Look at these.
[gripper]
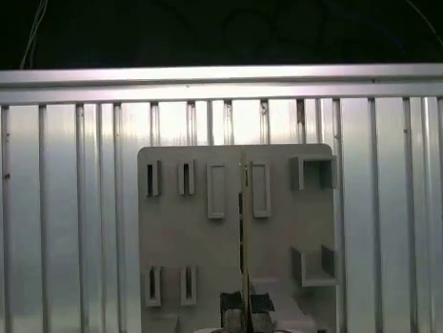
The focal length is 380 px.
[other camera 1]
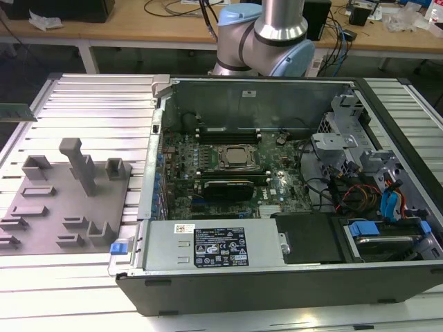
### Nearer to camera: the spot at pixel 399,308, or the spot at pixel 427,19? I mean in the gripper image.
the spot at pixel 399,308

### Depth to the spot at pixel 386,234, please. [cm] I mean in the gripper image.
approximately 41.2 centimeters

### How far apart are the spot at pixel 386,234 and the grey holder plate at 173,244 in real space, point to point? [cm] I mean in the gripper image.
approximately 23.3 centimeters

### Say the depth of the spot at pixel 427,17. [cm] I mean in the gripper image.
approximately 126.6 centimeters

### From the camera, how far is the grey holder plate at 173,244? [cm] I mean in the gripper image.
approximately 39.6 centimeters

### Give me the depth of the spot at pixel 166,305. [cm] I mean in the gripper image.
approximately 39.5 centimeters

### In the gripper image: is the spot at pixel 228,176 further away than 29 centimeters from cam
yes

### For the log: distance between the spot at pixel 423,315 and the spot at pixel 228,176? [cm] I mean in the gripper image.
approximately 26.4 centimeters

